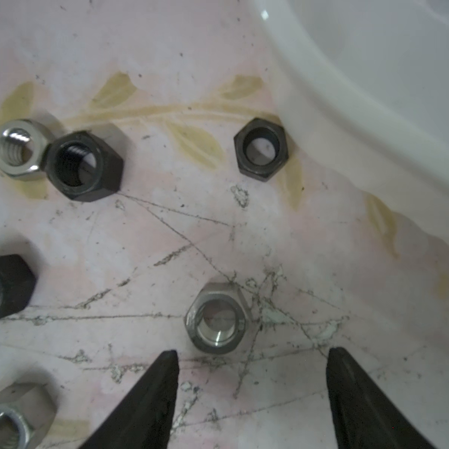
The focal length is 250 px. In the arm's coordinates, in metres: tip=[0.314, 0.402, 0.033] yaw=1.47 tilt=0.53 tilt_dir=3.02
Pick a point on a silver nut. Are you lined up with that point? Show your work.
Silver nut: at (13, 420)
Going straight down, the gripper lands at: (251, 349)
Error right in the picture ≈ -0.092 m
Error up in the picture ≈ -0.022 m
Picture right, in the arm's axes = (cos(yaw), sin(yaw)) = (cos(1.47), sin(1.47)) = (0.101, 0.995)
Picture up, in the arm's axes = (-sin(yaw), cos(yaw)) = (-0.995, 0.101)
Move = error right * picture right + error up * picture up = -0.092 * (0.101, 0.995) + (-0.022) * (-0.995, 0.101) = (0.013, -0.094) m
New position = tip + move = (0.314, 0.402) + (0.013, -0.094) = (0.327, 0.308) m
Distance to move = sqrt(0.013^2 + (-0.094)^2) = 0.095 m
Lined up (within 0.02 m)? 0.095 >= 0.02, so no
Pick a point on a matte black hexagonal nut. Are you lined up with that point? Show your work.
Matte black hexagonal nut: at (83, 165)
Going straight down, the gripper lands at: (251, 349)
Error right in the picture ≈ -0.074 m
Error up in the picture ≈ 0.073 m
Picture right, in the arm's axes = (cos(yaw), sin(yaw)) = (cos(1.47), sin(1.47)) = (0.101, 0.995)
Picture up, in the arm's axes = (-sin(yaw), cos(yaw)) = (-0.995, 0.101)
Move = error right * picture right + error up * picture up = -0.074 * (0.101, 0.995) + 0.073 * (-0.995, 0.101) = (-0.080, -0.066) m
New position = tip + move = (0.314, 0.402) + (-0.080, -0.066) = (0.234, 0.336) m
Distance to move = sqrt((-0.080)^2 + (-0.066)^2) = 0.104 m
Lined up (within 0.02 m)? 0.104 >= 0.02, so no
